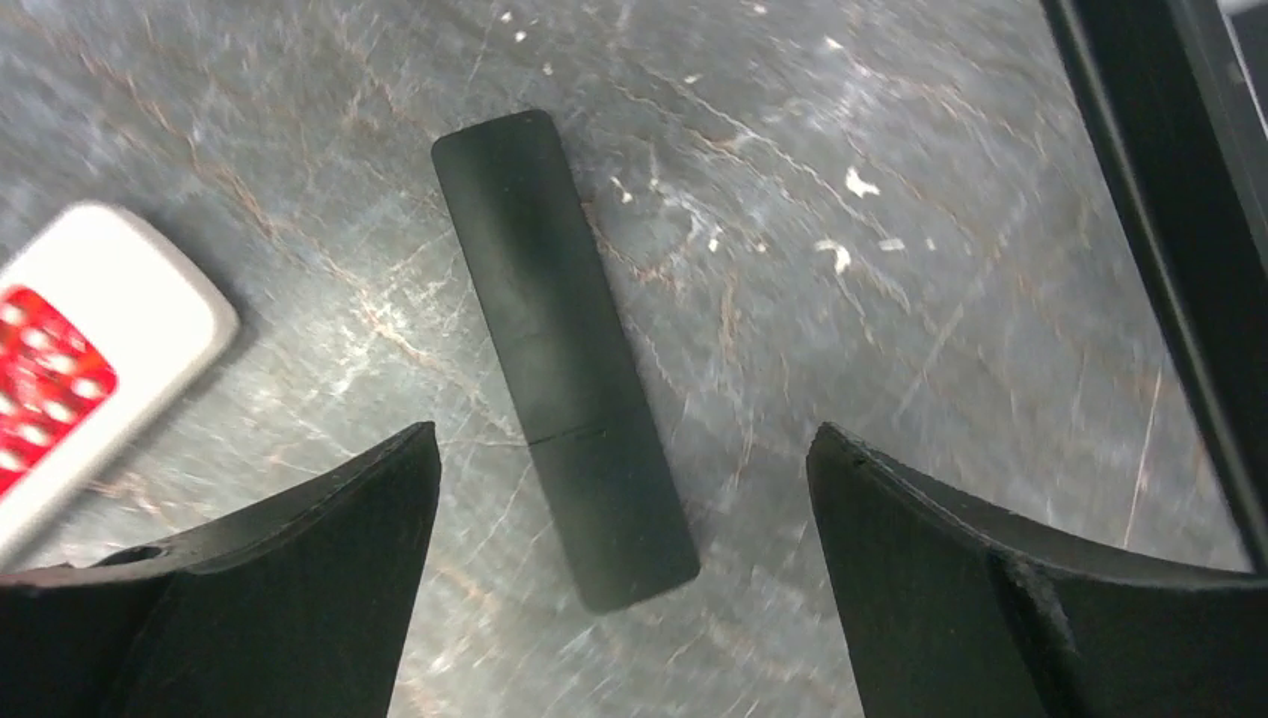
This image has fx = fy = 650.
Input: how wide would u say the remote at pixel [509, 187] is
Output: 38 mm
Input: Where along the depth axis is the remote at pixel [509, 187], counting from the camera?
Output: 190 mm
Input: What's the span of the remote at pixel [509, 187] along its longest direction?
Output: 148 mm
